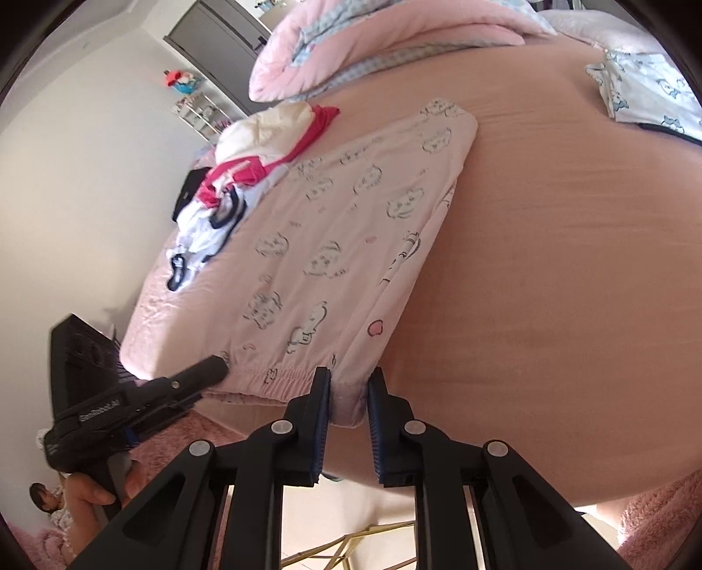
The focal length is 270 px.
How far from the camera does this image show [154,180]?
5.268 ft

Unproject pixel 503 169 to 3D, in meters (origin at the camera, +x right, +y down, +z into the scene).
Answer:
(0.142, -0.121, 0.196)

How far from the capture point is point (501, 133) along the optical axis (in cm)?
21.8

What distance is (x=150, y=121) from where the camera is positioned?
1.459m

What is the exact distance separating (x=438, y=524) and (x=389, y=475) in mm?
24

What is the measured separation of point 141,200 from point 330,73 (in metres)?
1.815

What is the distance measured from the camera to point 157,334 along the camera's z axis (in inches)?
18.18

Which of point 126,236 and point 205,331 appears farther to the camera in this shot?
point 126,236

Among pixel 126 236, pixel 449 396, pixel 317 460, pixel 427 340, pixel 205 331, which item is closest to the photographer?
pixel 317 460

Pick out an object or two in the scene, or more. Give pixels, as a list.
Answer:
- rolled pink quilt (373, 53)
- pale blue printed garment (645, 88)

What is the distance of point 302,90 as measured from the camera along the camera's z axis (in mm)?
672

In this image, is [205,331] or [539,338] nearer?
[539,338]

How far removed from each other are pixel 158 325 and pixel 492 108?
2.334 feet

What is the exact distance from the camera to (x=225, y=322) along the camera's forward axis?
308 mm

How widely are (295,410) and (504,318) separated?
13.1cm

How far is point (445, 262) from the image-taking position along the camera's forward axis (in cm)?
18.9

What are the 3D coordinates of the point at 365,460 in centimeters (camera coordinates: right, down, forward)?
(1.1, 10.2, 15.4)

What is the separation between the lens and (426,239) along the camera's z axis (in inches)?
6.44
